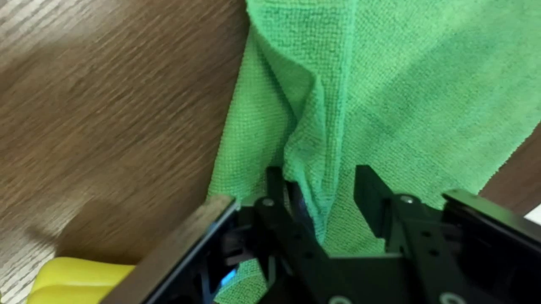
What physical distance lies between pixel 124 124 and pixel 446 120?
17.9 centimetres

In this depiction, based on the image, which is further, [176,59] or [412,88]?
[412,88]

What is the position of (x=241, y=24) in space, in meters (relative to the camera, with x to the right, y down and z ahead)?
(-0.014, -0.061, 0.147)

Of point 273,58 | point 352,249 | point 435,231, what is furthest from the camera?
point 352,249

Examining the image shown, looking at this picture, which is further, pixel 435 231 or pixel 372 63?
pixel 372 63

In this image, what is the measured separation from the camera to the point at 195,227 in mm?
105

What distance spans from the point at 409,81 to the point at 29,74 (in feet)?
0.607

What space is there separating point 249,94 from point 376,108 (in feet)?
0.233

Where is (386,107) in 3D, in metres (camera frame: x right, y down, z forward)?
(0.064, -0.025, 0.172)

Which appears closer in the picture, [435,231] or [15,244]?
[435,231]

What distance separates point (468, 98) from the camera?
0.184m

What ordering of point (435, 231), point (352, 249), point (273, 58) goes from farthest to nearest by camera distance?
point (352, 249) > point (273, 58) > point (435, 231)

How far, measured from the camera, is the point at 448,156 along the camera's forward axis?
7.58 inches

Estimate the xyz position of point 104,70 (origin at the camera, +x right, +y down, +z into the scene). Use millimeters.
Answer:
(-76, -38, 142)

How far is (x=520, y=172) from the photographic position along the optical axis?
0.726 ft

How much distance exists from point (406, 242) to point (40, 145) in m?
0.162

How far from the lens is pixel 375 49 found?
161mm

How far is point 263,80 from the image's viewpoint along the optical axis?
153 mm

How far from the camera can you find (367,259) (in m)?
0.094

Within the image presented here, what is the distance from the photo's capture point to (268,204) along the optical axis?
11.9 cm

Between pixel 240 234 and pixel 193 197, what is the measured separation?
68mm

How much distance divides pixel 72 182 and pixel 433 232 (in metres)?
0.162

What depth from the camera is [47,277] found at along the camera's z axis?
0.485 feet
